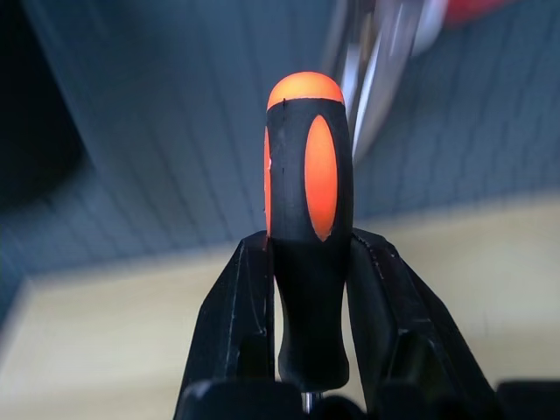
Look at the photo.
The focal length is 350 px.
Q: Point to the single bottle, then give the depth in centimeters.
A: not in this picture
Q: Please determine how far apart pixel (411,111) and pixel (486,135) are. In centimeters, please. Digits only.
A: 6.6
